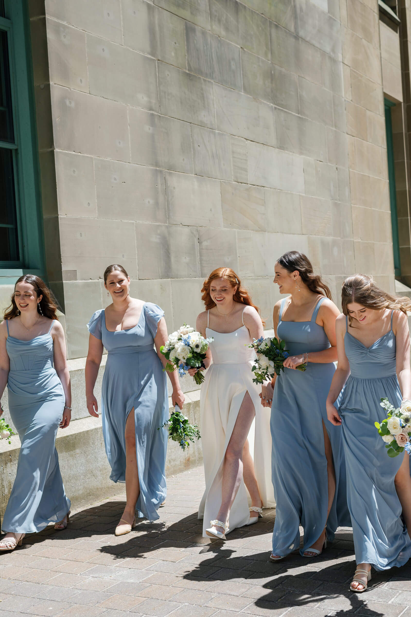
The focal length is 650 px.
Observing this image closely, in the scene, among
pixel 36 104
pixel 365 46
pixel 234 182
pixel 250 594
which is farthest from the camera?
pixel 365 46

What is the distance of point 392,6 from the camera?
15.3m

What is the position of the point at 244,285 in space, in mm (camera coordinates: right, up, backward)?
(566, 335, -9383)

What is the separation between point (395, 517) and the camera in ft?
14.0

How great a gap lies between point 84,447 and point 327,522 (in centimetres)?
258

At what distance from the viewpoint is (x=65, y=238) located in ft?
21.8

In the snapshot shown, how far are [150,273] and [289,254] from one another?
2978mm

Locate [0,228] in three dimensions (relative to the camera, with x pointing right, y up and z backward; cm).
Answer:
(-211, 82, -673)

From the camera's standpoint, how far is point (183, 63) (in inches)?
326

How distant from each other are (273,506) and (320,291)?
86.9 inches

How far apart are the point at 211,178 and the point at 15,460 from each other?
15.0 ft

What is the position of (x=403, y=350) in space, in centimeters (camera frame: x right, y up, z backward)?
(131, -28, -434)

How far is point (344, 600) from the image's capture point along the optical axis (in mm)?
3885

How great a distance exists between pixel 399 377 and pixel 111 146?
436 cm

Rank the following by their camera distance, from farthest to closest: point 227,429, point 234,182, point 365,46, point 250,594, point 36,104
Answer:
point 365,46 > point 234,182 > point 36,104 > point 227,429 > point 250,594

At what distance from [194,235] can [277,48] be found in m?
3.88

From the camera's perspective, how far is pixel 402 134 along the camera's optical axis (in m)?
15.3

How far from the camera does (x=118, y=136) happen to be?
24.0 ft

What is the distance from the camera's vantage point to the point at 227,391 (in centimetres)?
566

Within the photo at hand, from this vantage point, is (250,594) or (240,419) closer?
(250,594)

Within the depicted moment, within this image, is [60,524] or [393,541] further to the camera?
[60,524]

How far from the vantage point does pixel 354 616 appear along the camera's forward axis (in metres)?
3.65

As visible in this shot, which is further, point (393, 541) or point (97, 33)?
point (97, 33)
